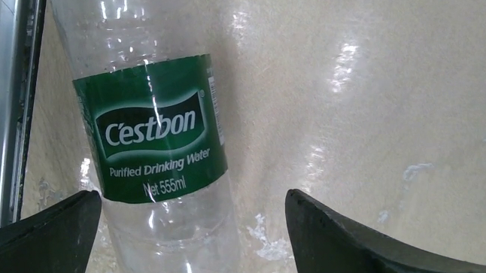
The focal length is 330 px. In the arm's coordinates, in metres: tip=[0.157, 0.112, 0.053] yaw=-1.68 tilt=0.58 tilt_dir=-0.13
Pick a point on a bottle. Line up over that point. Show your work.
Bottle: at (155, 128)
Spot straight below the gripper: (193, 162)
Error right in the image ≈ -0.013 m
Error up in the image ≈ 0.034 m
Image right, in the arm's axes = (cos(yaw), sin(yaw)) = (cos(-1.68), sin(-1.68)) = (-0.109, -0.994)
Image up, in the arm's axes = (-sin(yaw), cos(yaw)) = (0.994, -0.109)
Move = error right × image right + error up × image up = -0.013 × (-0.109, -0.994) + 0.034 × (0.994, -0.109) = (0.035, 0.009) m
Target = tip + move = (0.157, 0.112) + (0.035, 0.009) = (0.192, 0.121) m
Length of the move = √(0.035² + 0.009²) = 0.036 m
Lined up already (within 0.02 m)? 0.036 ≥ 0.02, so no
